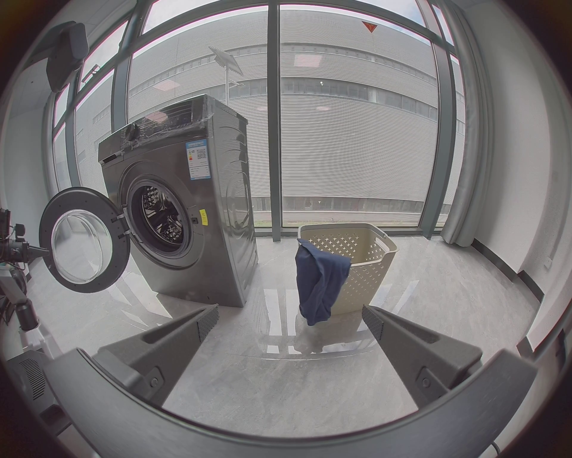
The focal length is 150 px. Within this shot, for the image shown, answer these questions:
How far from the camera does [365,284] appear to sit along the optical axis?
21.83 inches

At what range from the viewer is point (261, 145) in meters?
1.028

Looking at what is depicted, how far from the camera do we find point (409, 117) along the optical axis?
0.885 meters

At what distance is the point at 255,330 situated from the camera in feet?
1.915

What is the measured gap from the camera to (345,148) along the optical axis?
1046mm

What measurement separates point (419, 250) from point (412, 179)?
0.634m

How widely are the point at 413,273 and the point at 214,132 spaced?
4.205ft

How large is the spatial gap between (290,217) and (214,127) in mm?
994

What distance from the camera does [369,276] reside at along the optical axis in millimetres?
533

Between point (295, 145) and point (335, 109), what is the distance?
1.327ft

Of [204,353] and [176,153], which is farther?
[204,353]

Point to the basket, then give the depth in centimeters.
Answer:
(358,256), 76.3 centimeters

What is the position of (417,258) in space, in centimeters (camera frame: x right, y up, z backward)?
(101.3, -23.2, -96.1)

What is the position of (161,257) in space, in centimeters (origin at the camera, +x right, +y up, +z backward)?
(-54.6, -12.7, -56.1)

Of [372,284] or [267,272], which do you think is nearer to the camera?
[372,284]

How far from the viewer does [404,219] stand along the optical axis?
51.23 inches

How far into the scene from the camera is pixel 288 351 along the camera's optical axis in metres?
0.502

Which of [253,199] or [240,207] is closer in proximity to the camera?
[240,207]
